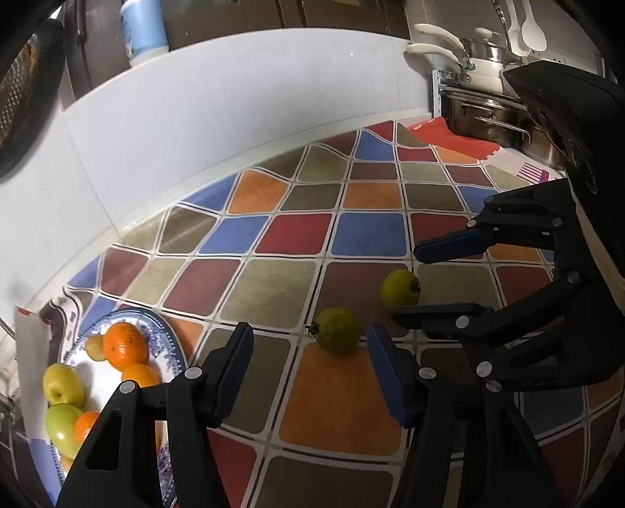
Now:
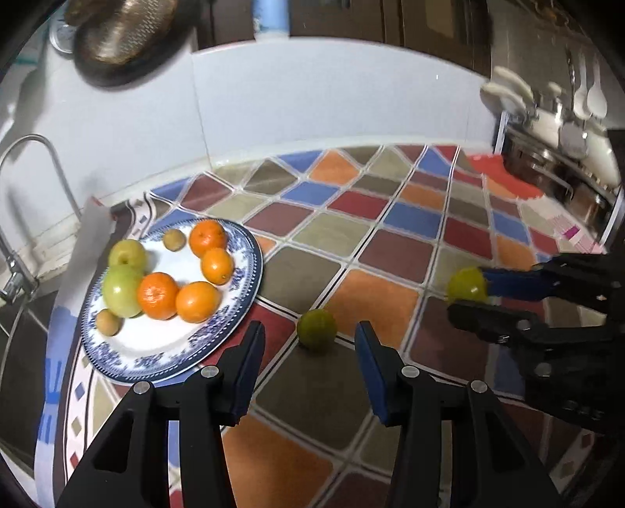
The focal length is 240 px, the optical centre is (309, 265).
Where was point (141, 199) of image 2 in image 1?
[62, 296]
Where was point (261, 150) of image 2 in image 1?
[167, 196]
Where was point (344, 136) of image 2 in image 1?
[259, 148]
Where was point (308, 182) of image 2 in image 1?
[230, 218]
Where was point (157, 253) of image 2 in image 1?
[88, 364]
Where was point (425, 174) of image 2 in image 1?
[366, 164]
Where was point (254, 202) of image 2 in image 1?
[173, 267]
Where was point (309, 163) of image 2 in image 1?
[225, 195]
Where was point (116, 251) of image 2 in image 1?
[47, 382]
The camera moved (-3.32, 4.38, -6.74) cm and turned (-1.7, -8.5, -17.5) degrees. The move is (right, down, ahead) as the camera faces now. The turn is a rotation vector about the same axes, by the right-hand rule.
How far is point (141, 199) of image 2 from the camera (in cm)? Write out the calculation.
Same point in image 1: (62, 296)
Lens distortion: too large to triangulate
Depth by eye ~ 31.3 cm
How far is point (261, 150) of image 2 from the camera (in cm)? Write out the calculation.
Same point in image 1: (167, 196)
Lens distortion: too large to triangulate
Depth by eye ~ 36.2 cm
